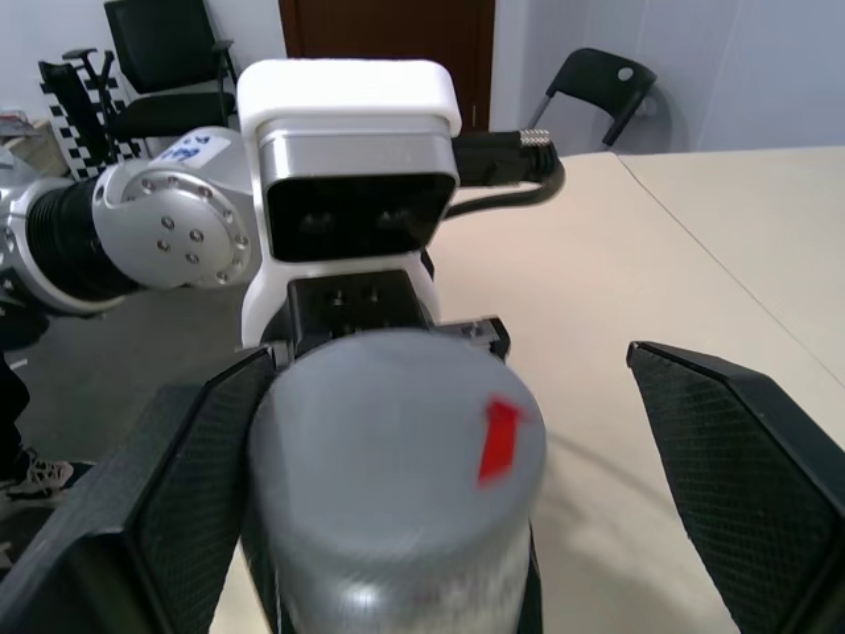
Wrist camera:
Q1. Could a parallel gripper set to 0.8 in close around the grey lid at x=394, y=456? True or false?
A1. false

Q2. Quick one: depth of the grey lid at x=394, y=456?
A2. 0.075 m

